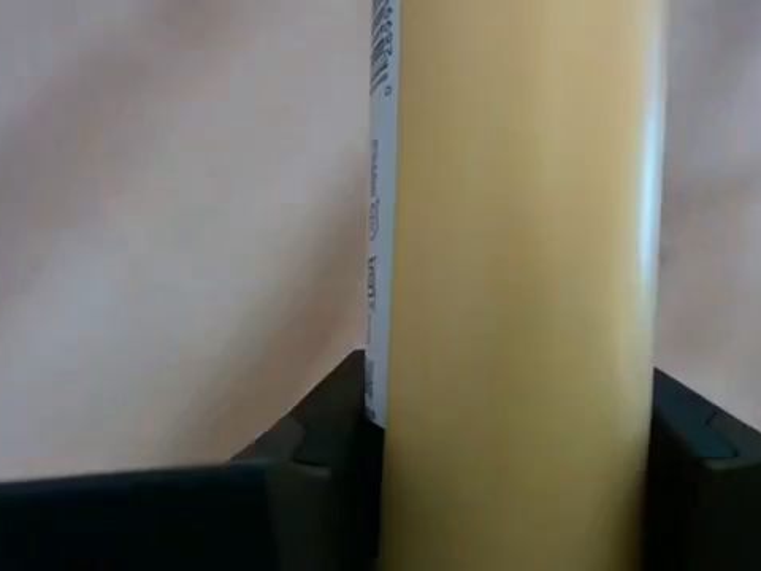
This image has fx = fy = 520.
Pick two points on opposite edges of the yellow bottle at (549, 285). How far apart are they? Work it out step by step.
Actual size ≈ 4.1 cm
Opposite edges: (375, 283), (653, 287)
Apparent size = √((653 - 375)² + (287 - 283)²) = 278 px
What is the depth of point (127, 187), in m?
0.17
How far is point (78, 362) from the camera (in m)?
0.16
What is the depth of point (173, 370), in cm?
16.7
